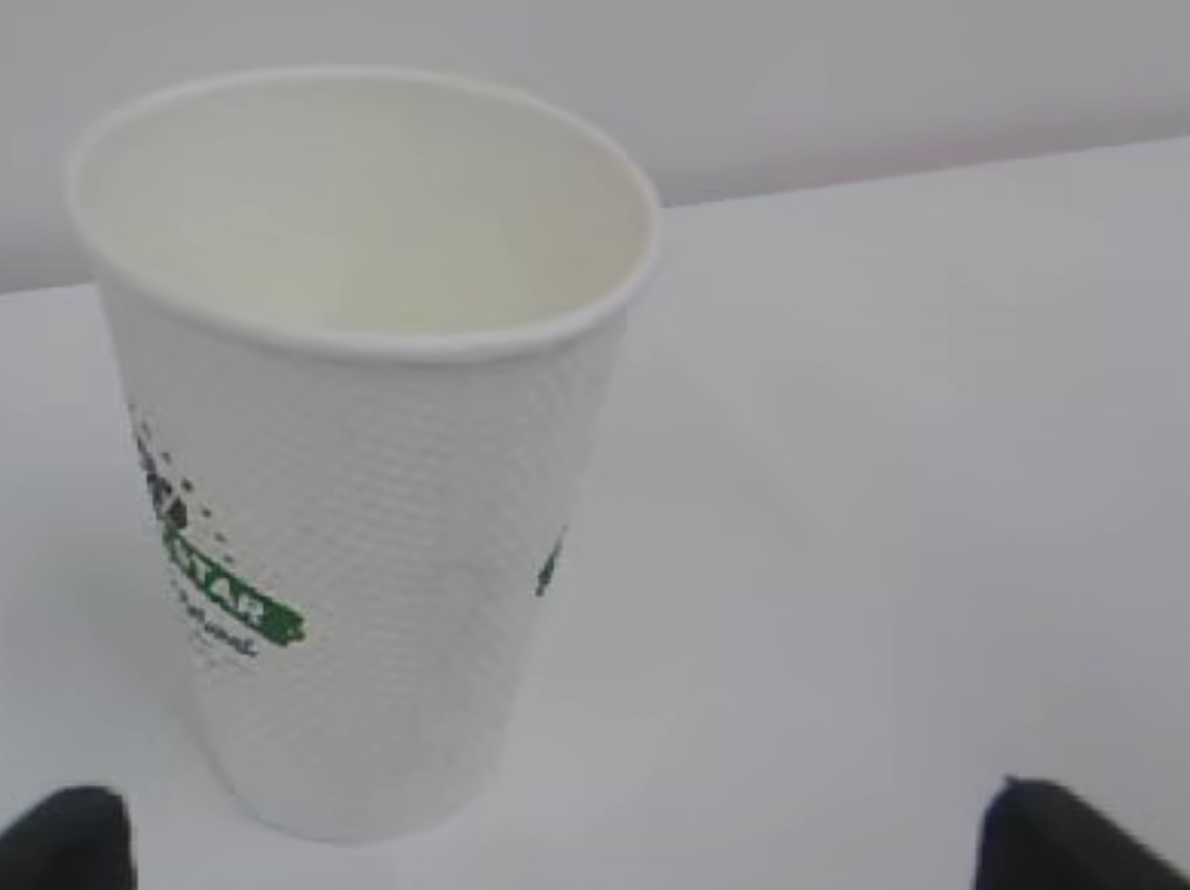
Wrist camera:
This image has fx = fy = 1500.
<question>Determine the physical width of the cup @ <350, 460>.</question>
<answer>72 mm</answer>
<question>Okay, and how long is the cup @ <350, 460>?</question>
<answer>121 mm</answer>
